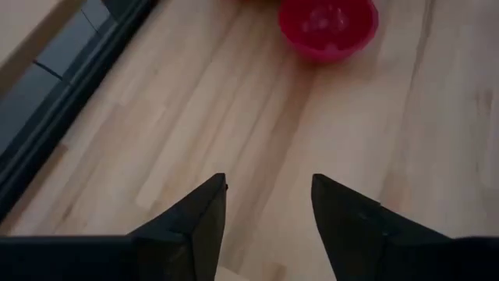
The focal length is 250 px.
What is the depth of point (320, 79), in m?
0.326
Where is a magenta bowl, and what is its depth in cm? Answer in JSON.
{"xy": [327, 28], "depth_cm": 33.0}
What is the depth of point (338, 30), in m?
0.325
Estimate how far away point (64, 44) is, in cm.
36.1
